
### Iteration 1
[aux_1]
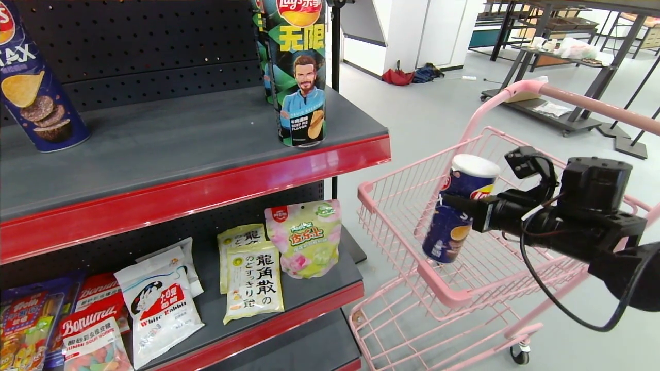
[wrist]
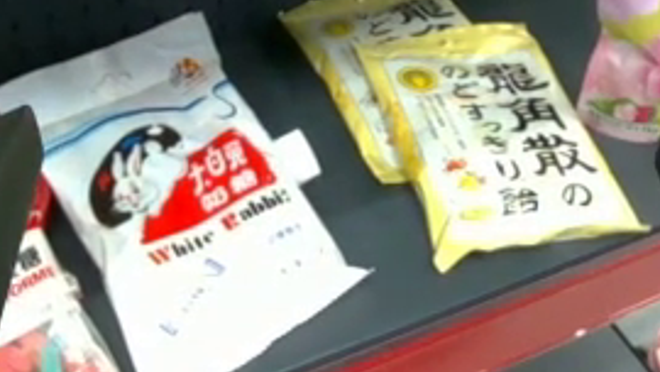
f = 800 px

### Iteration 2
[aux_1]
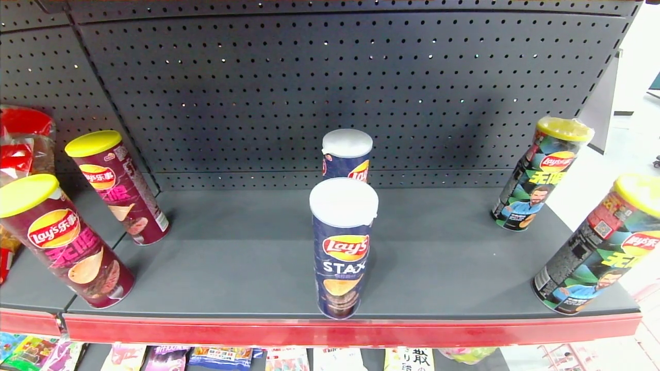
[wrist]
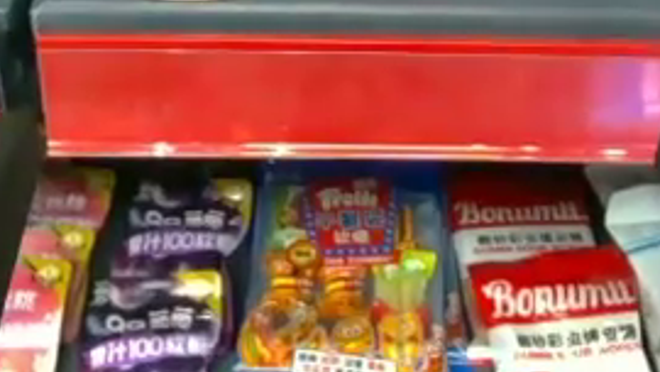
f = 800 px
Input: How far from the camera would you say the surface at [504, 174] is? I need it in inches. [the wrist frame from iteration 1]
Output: 19.3 inches
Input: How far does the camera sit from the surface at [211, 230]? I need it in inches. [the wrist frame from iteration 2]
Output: 26.6 inches
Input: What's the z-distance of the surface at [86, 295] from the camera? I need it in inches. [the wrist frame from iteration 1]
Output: 17.2 inches
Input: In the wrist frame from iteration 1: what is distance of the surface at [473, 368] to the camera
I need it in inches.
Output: 18.8 inches
